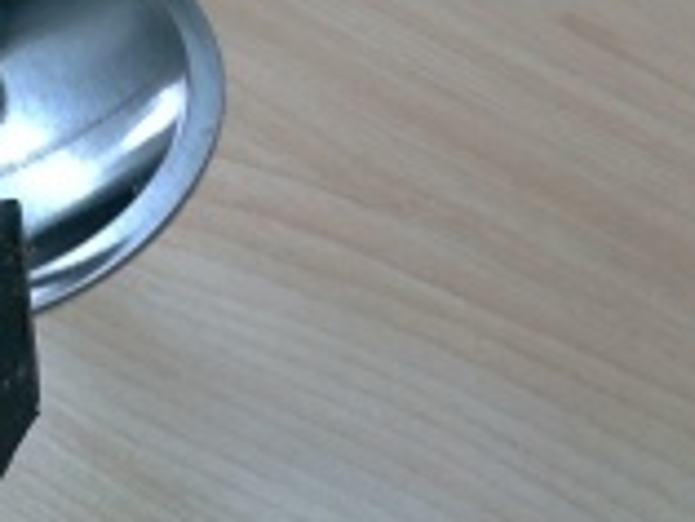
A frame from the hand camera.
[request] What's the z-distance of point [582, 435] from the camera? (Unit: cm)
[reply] 22.2
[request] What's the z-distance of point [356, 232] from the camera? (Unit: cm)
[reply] 24.5
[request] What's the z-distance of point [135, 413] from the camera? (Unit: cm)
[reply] 21.7
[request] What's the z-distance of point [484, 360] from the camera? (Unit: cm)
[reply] 23.0
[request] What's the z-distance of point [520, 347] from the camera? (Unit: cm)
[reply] 23.2
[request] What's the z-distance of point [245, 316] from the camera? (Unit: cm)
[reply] 23.1
